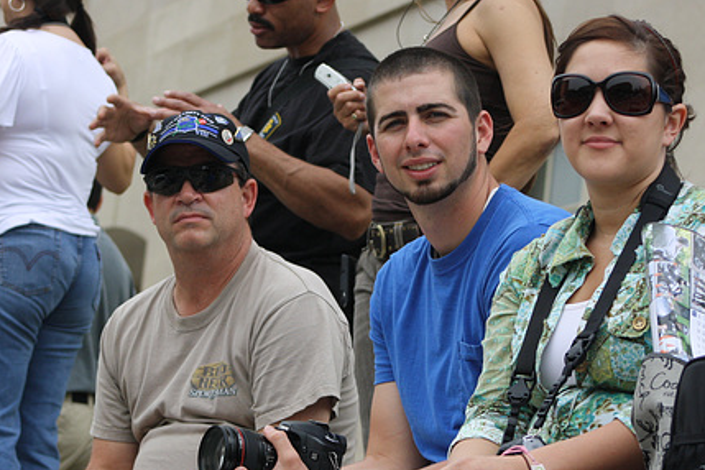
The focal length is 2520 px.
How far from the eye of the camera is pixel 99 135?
29.9 feet

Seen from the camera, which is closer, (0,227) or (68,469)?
(0,227)

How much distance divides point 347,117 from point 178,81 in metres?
9.69

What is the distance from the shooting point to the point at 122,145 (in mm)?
10553

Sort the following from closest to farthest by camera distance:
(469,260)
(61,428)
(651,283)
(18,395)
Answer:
1. (651,283)
2. (469,260)
3. (18,395)
4. (61,428)

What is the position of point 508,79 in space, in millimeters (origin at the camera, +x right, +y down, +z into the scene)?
(479, -477, 7749)

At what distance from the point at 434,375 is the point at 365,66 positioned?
2.60 m

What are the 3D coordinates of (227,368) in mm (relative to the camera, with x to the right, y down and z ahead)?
(-360, 386, 7259)

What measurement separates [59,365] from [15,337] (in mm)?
463

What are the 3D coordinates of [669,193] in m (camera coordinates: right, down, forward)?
(0.71, -0.09, 5.65)

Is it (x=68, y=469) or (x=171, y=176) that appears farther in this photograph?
(x=68, y=469)

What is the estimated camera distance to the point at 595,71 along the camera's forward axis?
5.75 meters

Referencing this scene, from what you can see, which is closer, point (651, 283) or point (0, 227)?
point (651, 283)

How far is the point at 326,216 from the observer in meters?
8.55

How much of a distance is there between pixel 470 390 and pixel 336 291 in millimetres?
2304

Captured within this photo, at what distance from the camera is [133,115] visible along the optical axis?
8.73 metres

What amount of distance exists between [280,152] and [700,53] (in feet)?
9.78

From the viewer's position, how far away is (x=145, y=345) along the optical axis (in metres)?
7.69

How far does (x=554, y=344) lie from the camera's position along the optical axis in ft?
18.5

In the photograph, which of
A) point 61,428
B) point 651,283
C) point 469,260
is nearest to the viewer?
point 651,283

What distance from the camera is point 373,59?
9.14m

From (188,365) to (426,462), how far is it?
0.93m

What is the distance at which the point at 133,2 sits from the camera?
62.0ft
